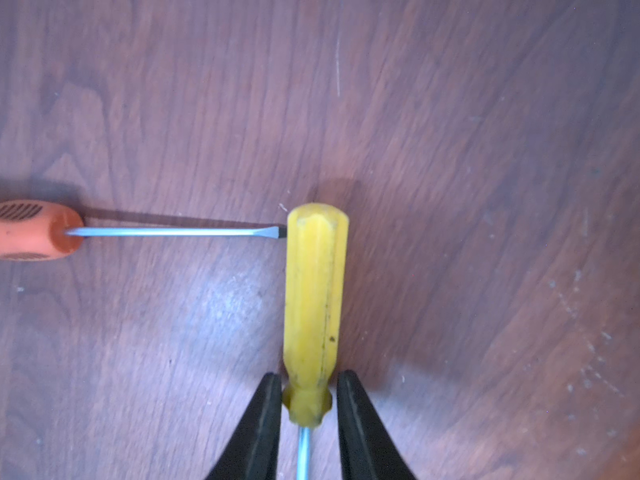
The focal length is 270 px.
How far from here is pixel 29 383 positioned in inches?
4.20

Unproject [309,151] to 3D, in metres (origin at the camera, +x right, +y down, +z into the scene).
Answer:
(-0.004, -0.026, 0.085)

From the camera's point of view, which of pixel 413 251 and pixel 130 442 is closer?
pixel 413 251

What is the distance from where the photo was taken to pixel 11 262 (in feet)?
0.312

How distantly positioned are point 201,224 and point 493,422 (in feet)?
0.415

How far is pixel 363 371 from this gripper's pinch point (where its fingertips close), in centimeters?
2.0

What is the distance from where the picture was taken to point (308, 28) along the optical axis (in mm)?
77

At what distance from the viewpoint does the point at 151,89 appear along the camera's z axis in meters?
0.082

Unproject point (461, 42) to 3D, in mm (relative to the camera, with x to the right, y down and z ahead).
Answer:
(40, -53, 77)

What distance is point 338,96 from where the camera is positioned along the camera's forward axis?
0.081 meters

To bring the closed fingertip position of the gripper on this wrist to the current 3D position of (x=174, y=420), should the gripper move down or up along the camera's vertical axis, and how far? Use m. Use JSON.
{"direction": "down", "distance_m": 0.019}

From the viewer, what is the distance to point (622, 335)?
0.313 ft

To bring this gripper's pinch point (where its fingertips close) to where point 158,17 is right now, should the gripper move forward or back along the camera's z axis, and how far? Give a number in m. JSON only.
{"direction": "back", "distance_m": 0.018}

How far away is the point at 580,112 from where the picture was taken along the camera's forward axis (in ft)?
0.265

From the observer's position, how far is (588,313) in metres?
0.094

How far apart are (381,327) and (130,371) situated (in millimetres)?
98

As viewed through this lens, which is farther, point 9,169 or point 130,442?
point 130,442

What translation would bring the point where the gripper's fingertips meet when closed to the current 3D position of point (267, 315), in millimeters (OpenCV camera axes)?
(-16, -24, 1)

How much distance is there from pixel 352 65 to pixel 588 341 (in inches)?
4.59

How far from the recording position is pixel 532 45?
0.077 metres

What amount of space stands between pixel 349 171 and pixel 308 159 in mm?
14

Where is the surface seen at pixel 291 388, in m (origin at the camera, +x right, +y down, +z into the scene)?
(-0.010, 0.047, 0.093)

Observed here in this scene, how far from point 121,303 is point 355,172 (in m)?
0.096

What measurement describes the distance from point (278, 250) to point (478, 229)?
6.6 cm
